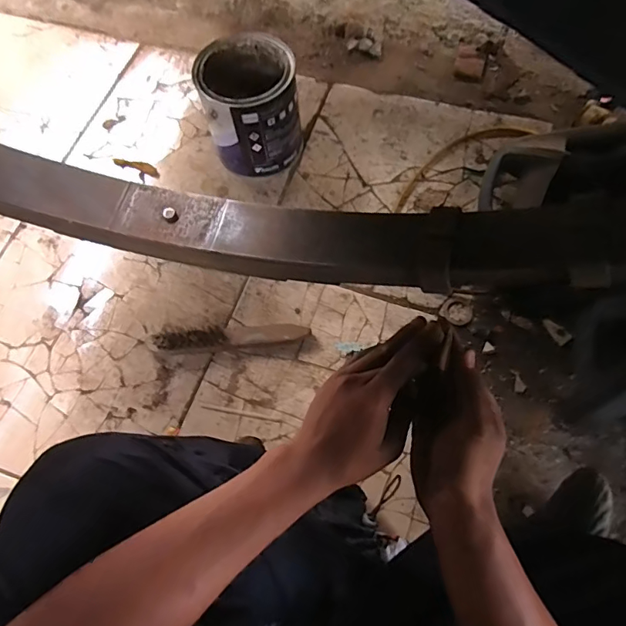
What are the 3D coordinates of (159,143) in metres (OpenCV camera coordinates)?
(-0.270, -0.297, 0.828)

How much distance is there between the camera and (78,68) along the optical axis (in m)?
0.87

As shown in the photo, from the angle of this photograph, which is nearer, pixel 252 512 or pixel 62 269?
pixel 252 512

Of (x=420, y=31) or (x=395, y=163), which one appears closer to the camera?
(x=395, y=163)

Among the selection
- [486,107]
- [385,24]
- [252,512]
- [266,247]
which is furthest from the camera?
[385,24]

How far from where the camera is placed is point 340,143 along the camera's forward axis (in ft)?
2.60

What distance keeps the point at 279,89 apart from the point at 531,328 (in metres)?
0.50

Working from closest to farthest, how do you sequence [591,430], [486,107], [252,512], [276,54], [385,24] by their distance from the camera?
[252,512] < [591,430] < [276,54] < [486,107] < [385,24]

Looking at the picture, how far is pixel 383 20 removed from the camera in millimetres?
878

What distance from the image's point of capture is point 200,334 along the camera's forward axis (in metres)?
0.66

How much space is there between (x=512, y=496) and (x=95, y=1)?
1.15m

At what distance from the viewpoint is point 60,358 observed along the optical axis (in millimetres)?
674

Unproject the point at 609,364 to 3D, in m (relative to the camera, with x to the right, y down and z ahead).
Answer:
(0.378, 0.066, 0.577)

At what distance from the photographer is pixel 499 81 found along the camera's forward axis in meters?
0.81

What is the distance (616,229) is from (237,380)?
479 mm

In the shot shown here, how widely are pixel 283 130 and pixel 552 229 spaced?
0.47 m

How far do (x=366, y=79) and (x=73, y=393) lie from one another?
27.97 inches

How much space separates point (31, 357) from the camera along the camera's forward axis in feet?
2.22

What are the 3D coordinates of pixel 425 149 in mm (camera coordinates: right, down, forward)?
(189, -273, 773)

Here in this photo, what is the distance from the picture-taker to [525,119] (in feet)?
2.55

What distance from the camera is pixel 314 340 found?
66.8cm

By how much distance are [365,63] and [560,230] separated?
646 millimetres
